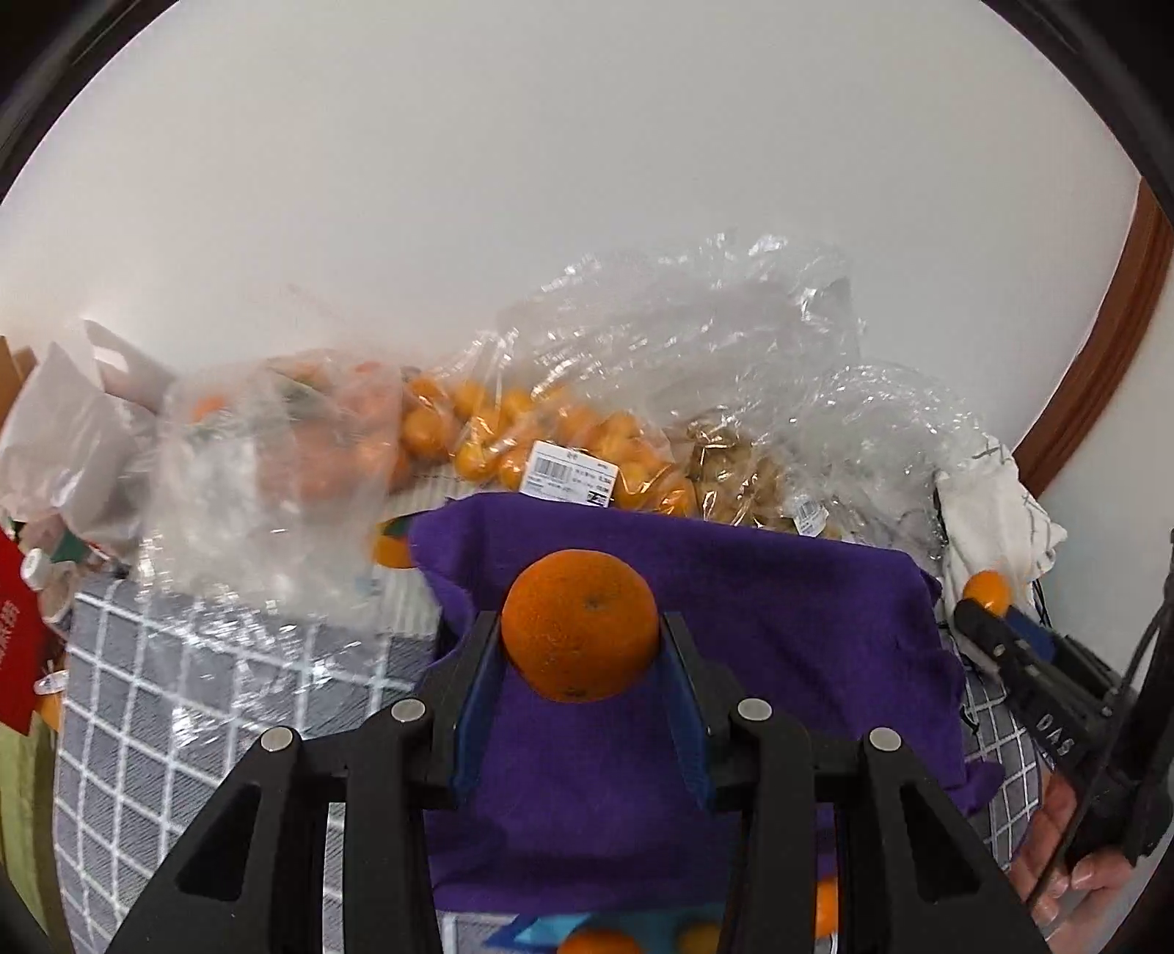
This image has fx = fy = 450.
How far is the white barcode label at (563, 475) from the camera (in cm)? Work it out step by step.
Physical span ≈ 5.8 cm
Edge pixels: (525, 465), (613, 489)
Apparent span = sqrt((613 - 525)^2 + (489 - 465)^2) = 91 px
Depth = focal length * physical span / apparent span = 450 * 5.8 / 91 = 28.7 cm
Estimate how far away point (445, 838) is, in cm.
14.5
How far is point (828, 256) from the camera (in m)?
0.270
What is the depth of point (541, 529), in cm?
25.2
